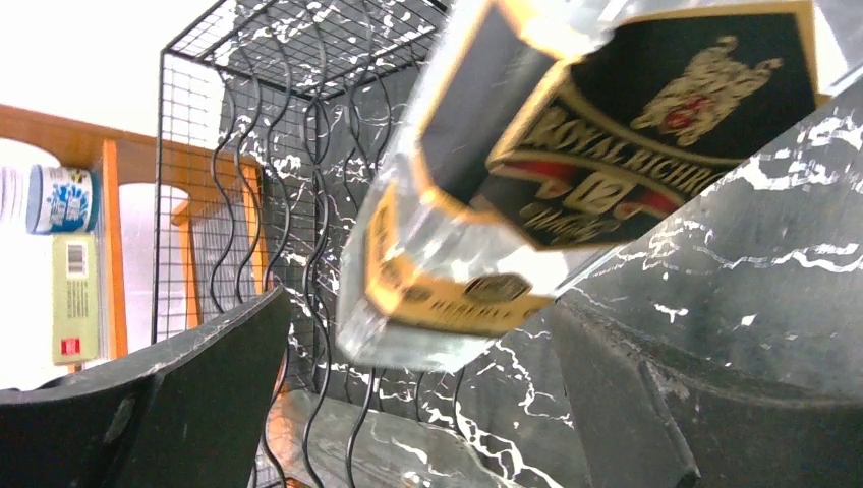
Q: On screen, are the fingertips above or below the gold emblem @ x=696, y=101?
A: below
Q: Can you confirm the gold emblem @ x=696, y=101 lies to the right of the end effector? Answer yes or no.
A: yes
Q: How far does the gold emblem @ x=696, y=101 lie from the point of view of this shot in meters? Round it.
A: 0.08
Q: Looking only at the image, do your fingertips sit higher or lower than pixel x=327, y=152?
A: lower
